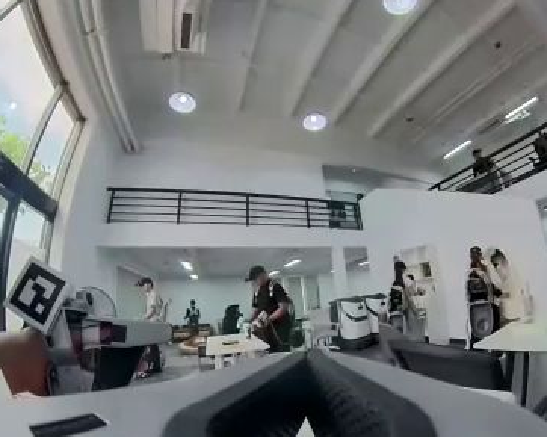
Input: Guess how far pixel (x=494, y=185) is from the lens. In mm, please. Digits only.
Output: 3486
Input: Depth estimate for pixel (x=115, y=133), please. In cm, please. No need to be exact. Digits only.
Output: 450
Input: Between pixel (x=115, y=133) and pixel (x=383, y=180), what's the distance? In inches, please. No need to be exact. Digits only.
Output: 290
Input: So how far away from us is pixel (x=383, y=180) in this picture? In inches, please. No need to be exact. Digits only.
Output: 269
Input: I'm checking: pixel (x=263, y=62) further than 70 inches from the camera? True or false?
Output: true
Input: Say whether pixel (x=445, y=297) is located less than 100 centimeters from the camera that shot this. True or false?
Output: false
